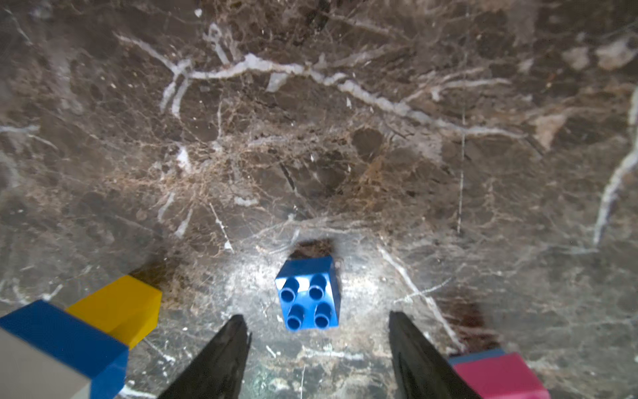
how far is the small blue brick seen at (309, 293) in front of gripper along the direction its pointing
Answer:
Approx. 2.3 cm.
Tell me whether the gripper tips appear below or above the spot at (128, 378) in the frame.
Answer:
Above.
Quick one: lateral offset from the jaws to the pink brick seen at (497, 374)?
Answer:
Right 8.6 cm.
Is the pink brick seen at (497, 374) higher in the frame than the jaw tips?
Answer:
No.
